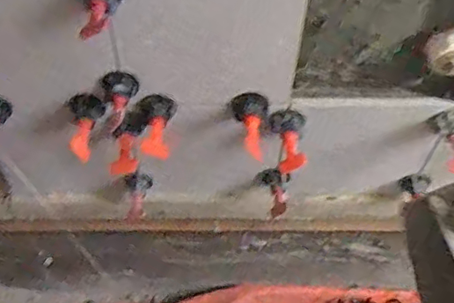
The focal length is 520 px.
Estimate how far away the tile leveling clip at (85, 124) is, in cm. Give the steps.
Opposite edges: (93, 93), (72, 153)
True size ≈ 5.7 cm
Apparent size = √((93 − 72)² + (153 − 93)²) = 64 px
Depth = focal length × true size / apparent size = 520 × 5.7 / 64 = 46.3 cm
